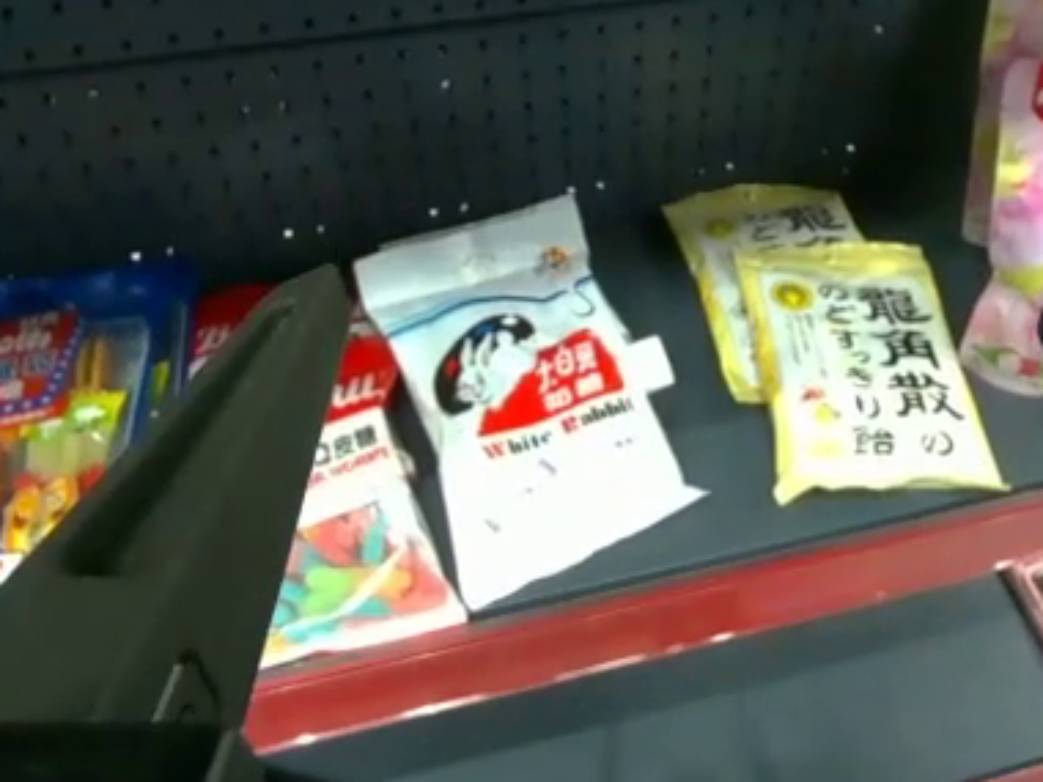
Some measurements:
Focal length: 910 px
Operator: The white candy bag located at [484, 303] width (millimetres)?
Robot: 124mm
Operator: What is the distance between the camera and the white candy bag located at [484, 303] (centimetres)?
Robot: 52.5cm
